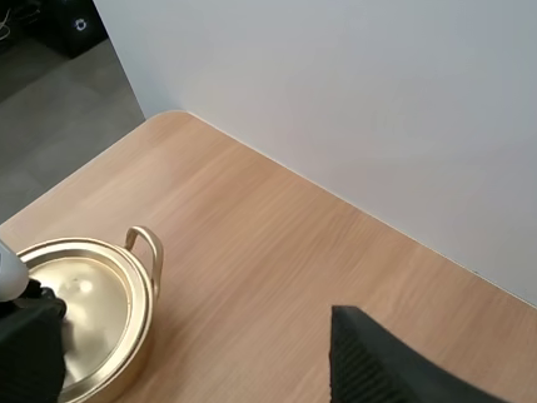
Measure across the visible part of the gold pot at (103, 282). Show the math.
Real size ≈ 14.7 cm
Opposite edges: (87, 239), (123, 390)
Size in the image = √((123 − 87)² + (390 − 239)²) = 155 px
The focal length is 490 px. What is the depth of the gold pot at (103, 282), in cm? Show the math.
Depth = focal length × real size / size in the image = 490 × 14.7 / 155 = 46.5 cm
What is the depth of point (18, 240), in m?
0.605
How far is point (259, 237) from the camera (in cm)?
55.4
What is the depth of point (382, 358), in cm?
8.6
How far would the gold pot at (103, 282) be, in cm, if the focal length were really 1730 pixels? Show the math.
Depth = focal length × real size / size in the image = 1730 × 14.7 / 155 = 164.1 cm
